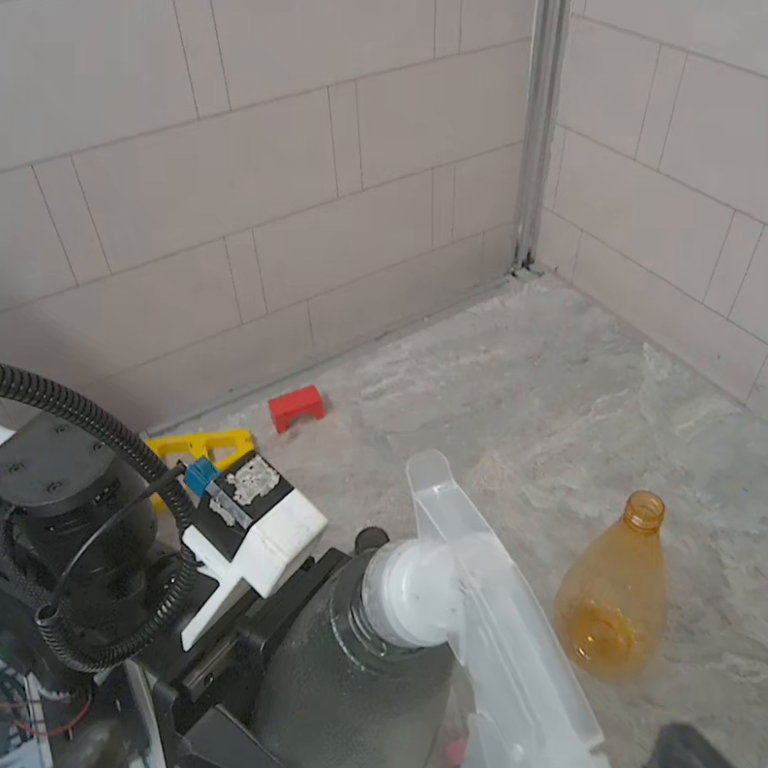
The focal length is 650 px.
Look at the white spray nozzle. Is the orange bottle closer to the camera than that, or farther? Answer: farther
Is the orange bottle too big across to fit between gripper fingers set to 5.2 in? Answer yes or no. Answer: no
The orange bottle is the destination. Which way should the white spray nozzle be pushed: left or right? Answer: right
